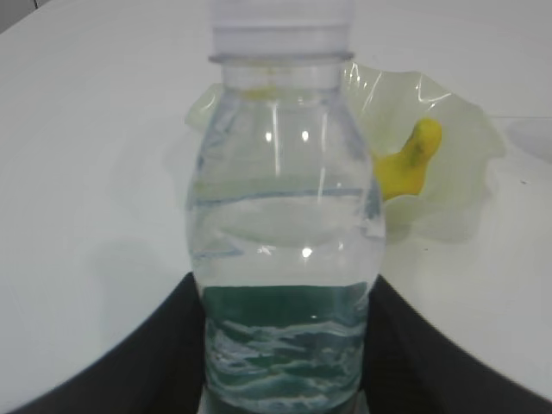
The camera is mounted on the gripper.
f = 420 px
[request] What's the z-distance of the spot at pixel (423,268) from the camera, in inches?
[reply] About 10.4 in
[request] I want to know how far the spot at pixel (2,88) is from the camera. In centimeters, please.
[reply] About 45.6 cm
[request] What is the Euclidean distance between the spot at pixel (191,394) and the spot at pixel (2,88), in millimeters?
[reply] About 476 mm
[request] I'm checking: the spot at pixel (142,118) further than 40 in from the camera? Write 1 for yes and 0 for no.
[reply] 0
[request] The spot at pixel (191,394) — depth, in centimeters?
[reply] About 9.9 cm
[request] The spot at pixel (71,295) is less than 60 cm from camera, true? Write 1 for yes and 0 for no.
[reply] 1
